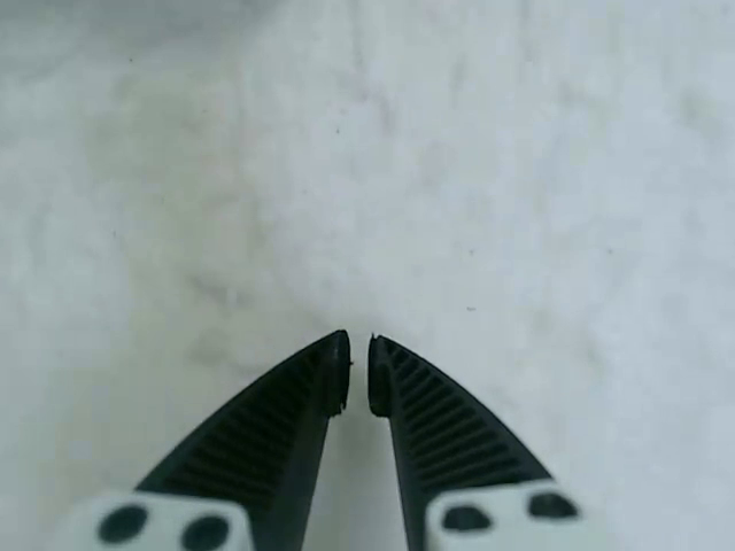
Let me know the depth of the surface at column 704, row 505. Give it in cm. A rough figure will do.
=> 12 centimeters
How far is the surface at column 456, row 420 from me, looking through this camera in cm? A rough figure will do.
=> 10 centimeters
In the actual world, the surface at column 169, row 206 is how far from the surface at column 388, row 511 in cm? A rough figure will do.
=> 10 centimeters
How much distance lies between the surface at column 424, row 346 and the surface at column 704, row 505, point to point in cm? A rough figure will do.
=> 8 centimeters
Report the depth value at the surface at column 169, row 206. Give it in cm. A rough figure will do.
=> 15 centimeters
